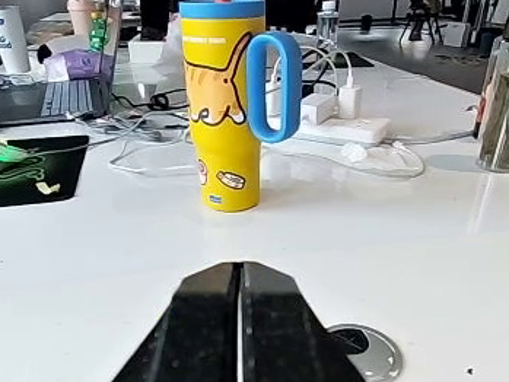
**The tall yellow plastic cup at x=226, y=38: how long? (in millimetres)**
Roughly 205 mm at its longest.

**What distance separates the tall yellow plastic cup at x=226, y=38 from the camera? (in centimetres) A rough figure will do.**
About 40 cm from the camera.

